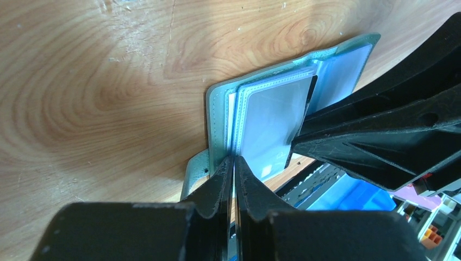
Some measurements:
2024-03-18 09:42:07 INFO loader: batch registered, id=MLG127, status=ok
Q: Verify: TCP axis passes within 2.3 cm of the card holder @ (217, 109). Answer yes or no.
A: No
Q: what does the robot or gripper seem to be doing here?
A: handling a small wallet
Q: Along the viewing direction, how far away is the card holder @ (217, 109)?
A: About 11.7 cm
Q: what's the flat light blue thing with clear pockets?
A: it looks like an open wallet or card holder.
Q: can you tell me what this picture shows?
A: a black gripper is at a light blue wallet with clear pockets on a wooden surface, with some colorful clutter off to the lower right.
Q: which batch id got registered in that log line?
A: the batch id is MLG127.
